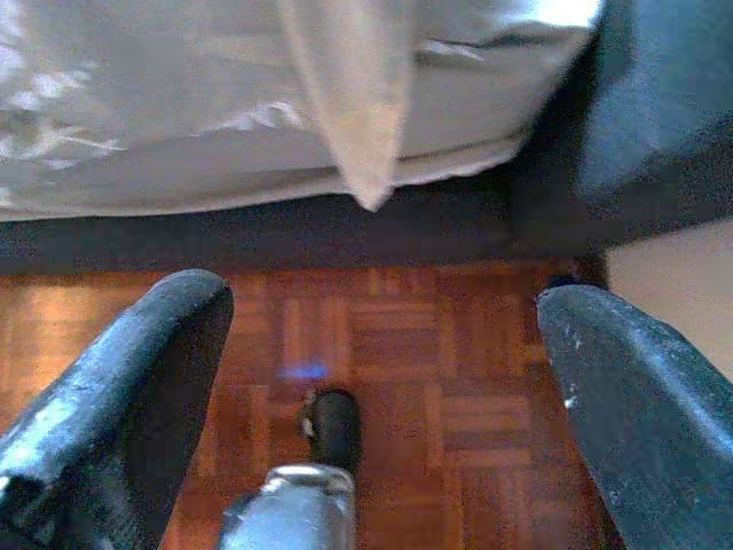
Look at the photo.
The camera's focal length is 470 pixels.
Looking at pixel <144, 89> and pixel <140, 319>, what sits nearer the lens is pixel <140, 319>.
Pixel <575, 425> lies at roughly 9 centimetres from the camera.
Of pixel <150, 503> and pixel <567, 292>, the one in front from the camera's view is pixel <150, 503>.
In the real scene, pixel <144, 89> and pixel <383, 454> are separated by 59 centimetres, point to point.
